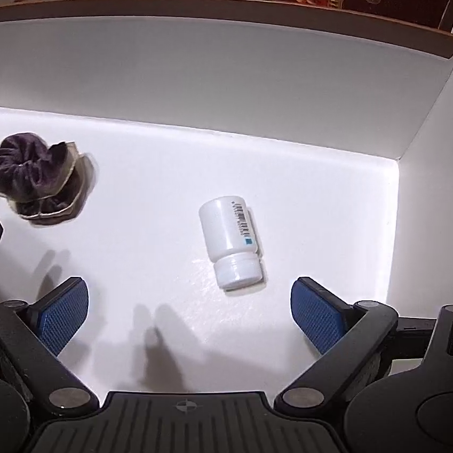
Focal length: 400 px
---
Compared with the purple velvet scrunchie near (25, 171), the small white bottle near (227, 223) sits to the right in the photo.
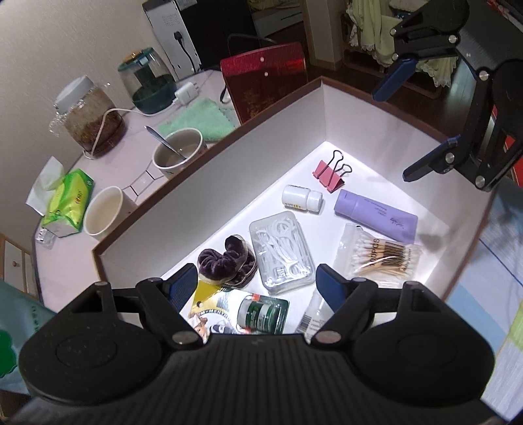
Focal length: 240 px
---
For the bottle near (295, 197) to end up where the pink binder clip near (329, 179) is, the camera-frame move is 2.0 in to the right, 1.0 in up and 0.7 in forward.
